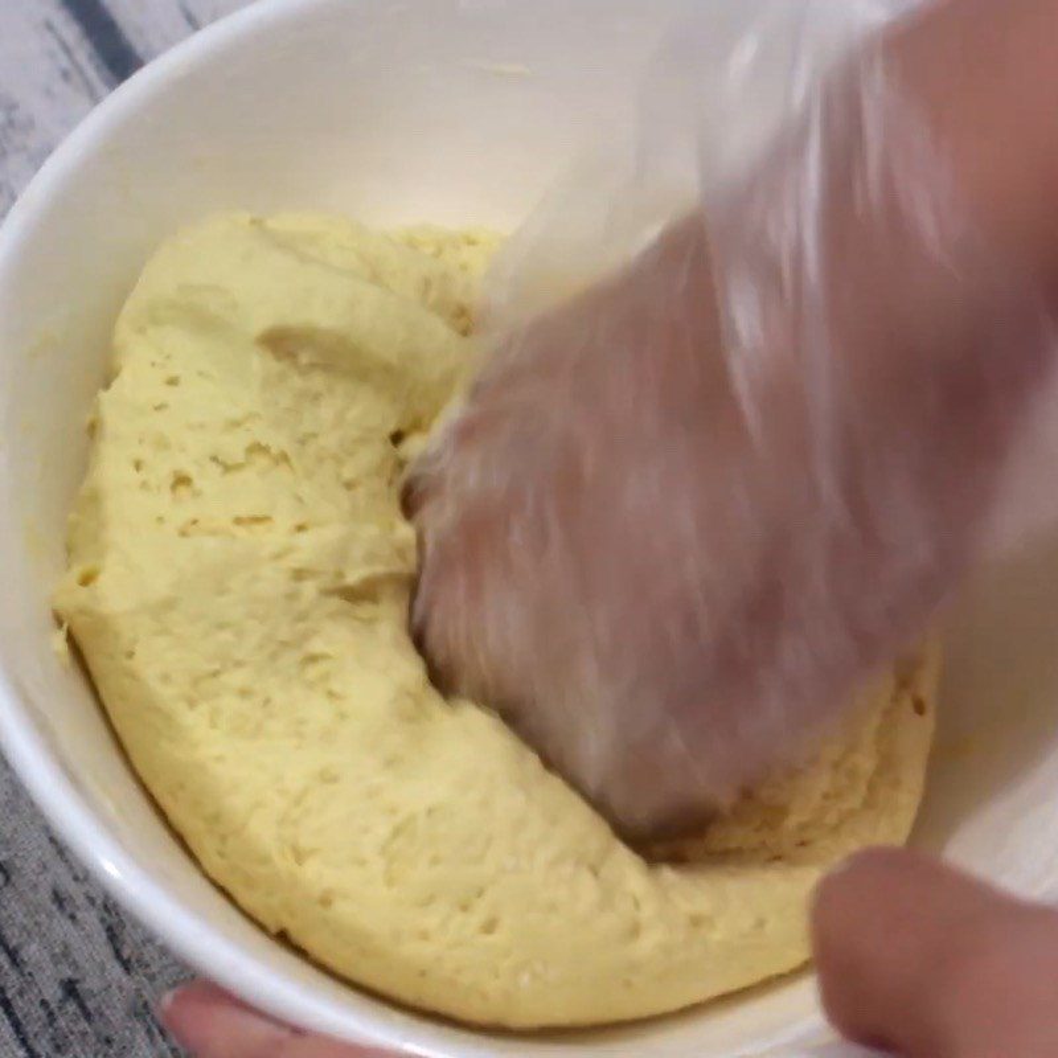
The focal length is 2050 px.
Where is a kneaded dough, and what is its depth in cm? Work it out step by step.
Location: (341, 685)
Edges: (117, 328), (672, 1009)
Apparent size = √((672 - 117)² + (1009 - 328)²) = 879 px
Actual size ≈ 16.5 cm
Depth = focal length · actual size / apparent size = 2050 · 16.5 / 879 = 38.5 cm
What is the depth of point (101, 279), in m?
0.424
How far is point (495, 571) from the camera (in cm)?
38.2
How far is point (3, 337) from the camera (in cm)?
39.6
